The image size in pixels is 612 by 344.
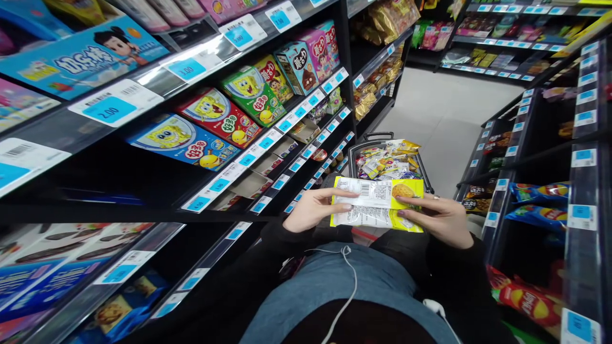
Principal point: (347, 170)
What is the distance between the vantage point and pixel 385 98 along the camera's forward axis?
1520 mm

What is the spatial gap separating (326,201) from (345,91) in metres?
0.670

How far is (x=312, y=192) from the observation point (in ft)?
0.781

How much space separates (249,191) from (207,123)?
1.186ft

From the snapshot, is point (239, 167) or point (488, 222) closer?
point (239, 167)

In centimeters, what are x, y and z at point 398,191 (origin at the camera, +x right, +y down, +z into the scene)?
(7.9, 4.3, 23.9)

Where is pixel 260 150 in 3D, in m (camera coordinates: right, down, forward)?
(-0.243, -0.075, 0.429)

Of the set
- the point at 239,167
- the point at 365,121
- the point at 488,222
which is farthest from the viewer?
the point at 365,121

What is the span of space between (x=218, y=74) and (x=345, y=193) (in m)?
0.394

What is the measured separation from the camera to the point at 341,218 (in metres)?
0.230

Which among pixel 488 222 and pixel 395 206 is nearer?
pixel 395 206

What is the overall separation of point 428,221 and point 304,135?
0.644 metres

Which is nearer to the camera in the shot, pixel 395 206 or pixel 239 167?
pixel 395 206

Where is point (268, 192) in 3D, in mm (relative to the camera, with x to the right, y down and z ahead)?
(-304, 109, 593)

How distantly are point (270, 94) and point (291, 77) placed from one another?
115 mm

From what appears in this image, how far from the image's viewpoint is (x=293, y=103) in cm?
46.9

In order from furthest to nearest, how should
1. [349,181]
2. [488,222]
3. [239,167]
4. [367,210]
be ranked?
[488,222] → [239,167] → [349,181] → [367,210]

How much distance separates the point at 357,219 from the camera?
0.221m

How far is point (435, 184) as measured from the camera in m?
1.178

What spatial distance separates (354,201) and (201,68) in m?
0.364

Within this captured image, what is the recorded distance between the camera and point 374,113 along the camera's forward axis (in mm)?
1475

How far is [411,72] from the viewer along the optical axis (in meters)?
1.747

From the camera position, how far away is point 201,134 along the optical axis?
31.0 cm
